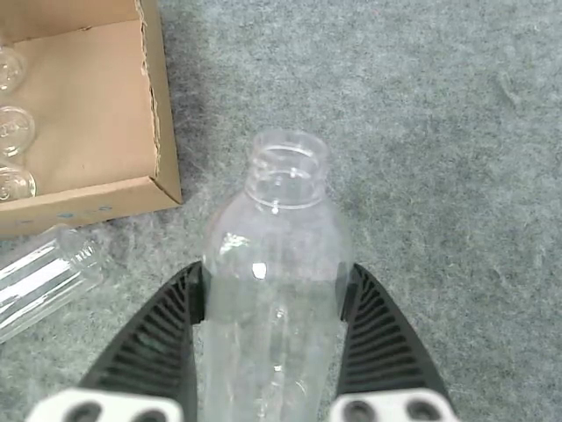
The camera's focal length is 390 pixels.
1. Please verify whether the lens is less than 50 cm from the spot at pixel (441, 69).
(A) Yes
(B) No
(A)
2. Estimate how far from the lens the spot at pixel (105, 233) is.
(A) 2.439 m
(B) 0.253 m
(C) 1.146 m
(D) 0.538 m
(B)
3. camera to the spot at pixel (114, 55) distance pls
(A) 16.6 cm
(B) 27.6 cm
(B)
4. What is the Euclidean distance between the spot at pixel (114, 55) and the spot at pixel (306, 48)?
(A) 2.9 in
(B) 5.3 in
(B)
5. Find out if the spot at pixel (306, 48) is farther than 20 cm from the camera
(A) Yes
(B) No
(A)
